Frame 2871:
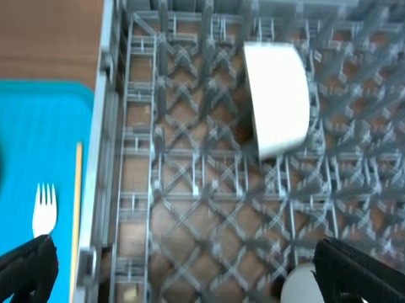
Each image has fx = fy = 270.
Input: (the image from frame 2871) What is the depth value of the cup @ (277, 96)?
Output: Roughly 23.4 cm
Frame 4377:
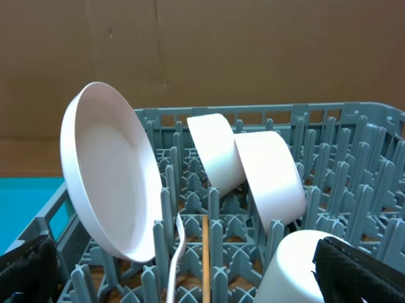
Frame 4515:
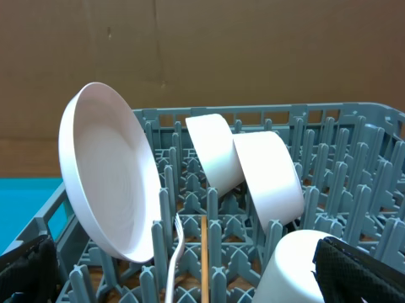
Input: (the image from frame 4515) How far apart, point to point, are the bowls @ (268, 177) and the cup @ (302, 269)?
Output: Roughly 10.8 cm
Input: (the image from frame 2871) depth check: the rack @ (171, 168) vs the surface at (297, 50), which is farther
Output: The surface at (297, 50)
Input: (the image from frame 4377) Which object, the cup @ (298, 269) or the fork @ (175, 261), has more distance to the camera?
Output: The fork
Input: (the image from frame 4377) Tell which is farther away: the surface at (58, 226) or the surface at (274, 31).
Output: The surface at (274, 31)
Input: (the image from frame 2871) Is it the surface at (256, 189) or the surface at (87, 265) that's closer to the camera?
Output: The surface at (87, 265)
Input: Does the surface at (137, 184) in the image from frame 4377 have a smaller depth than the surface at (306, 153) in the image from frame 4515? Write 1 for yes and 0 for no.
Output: 1
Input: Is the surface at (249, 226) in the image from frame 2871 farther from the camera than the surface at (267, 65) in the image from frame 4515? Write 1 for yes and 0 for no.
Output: 0
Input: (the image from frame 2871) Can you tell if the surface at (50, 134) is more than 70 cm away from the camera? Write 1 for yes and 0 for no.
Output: 0
